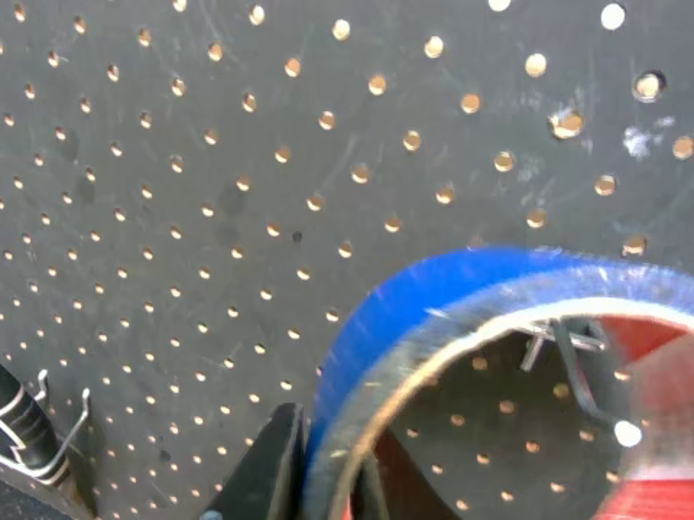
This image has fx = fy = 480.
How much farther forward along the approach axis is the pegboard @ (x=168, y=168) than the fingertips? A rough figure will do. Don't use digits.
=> ninety-four millimetres
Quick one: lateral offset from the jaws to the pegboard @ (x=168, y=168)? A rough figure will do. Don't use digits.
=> fifty-nine millimetres to the left
